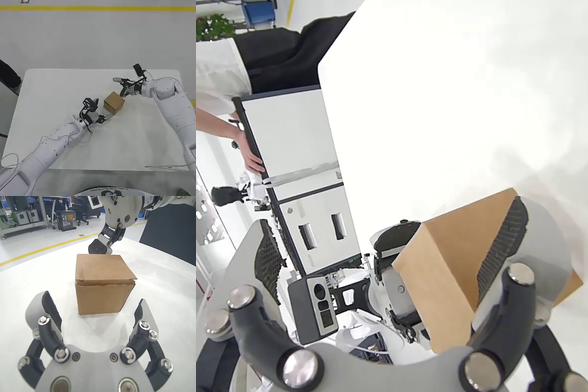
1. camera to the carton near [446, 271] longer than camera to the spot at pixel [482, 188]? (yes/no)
no
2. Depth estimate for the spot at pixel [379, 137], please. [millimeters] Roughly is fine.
396
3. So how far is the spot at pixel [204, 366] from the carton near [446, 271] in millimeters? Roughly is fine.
115
